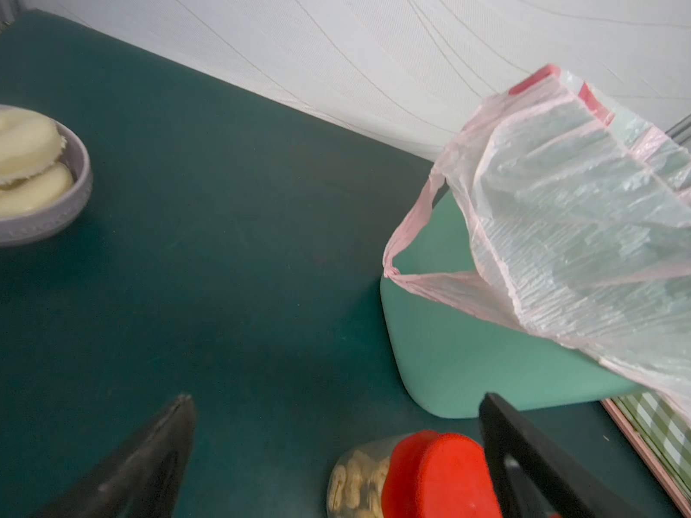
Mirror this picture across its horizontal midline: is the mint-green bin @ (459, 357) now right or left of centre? right
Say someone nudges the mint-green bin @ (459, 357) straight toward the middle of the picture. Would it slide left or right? left
